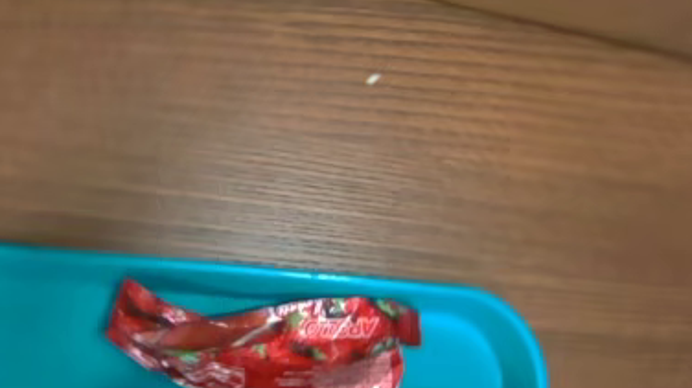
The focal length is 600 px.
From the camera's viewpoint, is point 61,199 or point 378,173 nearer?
point 61,199

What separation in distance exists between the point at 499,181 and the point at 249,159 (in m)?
0.132

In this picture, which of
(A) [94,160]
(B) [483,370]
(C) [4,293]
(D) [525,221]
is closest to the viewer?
(C) [4,293]

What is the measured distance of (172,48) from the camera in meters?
0.279

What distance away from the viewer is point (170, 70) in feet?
0.908

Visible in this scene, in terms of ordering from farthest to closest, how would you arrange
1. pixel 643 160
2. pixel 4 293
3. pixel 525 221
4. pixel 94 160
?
pixel 643 160 → pixel 525 221 → pixel 94 160 → pixel 4 293

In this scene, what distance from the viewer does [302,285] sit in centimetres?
26.8

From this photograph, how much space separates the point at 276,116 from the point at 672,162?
0.750ft

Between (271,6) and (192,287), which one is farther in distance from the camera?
(271,6)

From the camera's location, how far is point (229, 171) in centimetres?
27.9

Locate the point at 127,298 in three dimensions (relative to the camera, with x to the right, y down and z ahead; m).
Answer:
(-0.091, 0.043, 0.237)

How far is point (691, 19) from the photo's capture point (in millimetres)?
311

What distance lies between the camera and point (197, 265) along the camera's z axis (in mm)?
253

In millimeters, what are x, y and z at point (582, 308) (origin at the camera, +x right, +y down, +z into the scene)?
(124, 61, 328)

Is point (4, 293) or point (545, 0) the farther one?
point (545, 0)

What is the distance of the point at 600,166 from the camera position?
1.133ft

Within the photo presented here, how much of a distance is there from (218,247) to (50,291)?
76 mm

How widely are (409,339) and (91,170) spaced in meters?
0.160

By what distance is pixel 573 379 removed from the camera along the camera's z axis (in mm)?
319

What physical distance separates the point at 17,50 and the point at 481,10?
0.742 ft

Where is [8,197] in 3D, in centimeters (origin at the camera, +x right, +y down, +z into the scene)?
(-14.7, 0.1, 24.5)

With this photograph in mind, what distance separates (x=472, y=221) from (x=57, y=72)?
8.33 inches

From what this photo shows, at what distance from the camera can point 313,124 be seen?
0.970ft
